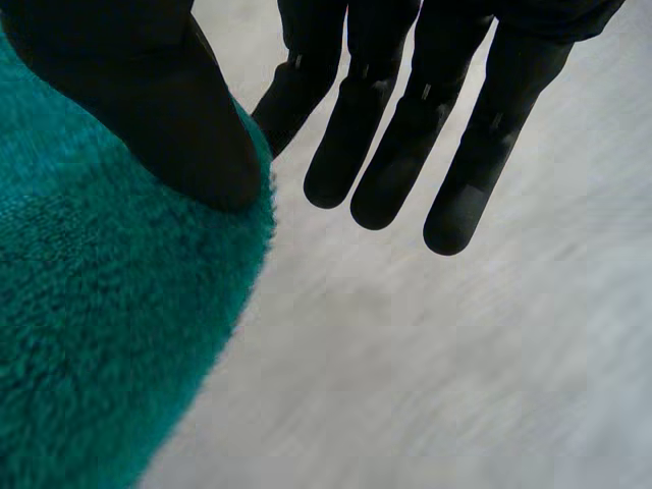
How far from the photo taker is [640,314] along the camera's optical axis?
1.641 feet

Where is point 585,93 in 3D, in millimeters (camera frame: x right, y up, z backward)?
(372, 209, -562)

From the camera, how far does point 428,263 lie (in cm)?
50.8

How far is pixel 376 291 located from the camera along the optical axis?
0.493 meters

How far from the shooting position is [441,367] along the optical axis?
0.478 m

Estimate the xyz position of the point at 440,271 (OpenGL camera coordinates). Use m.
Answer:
(0.148, -0.038, -0.504)

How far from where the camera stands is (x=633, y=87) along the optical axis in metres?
0.562

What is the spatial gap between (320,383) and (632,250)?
437 millimetres

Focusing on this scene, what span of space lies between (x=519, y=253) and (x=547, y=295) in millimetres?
63

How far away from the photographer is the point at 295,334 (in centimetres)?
47.6

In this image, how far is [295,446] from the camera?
0.448m

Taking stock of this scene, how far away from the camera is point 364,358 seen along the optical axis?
0.475m

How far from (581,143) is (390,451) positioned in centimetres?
47.5

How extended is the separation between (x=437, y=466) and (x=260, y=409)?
0.211m

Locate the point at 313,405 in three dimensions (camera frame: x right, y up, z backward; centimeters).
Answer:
(-1.0, -18.9, -45.9)

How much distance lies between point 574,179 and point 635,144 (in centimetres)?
10.4

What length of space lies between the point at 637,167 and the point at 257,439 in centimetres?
60.2

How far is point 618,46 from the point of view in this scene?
57.5 centimetres
